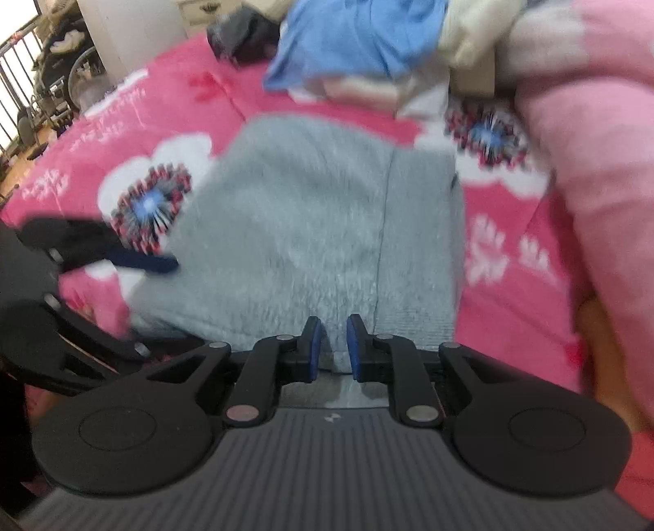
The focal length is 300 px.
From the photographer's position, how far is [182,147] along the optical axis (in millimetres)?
355

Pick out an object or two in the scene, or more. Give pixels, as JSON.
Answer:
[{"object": "wheelchair", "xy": [53, 74]}]

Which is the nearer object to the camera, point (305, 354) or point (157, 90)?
point (305, 354)

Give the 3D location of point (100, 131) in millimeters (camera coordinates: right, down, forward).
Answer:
(-460, -253, 435)

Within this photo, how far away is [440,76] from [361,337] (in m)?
0.34

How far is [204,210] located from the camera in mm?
223

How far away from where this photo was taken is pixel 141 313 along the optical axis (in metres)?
0.17

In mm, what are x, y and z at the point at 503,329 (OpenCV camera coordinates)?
(126, 52, 196)

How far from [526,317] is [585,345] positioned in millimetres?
66

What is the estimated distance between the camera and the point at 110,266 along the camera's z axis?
26.7 cm

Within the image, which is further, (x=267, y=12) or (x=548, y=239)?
(x=267, y=12)

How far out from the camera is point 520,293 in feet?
0.68

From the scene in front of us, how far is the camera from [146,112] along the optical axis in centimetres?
43.9

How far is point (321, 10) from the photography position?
11.23 inches

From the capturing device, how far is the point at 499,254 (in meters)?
0.22

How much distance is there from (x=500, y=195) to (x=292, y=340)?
26.0cm

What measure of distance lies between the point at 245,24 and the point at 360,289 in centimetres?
50.9

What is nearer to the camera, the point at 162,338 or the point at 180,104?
the point at 162,338
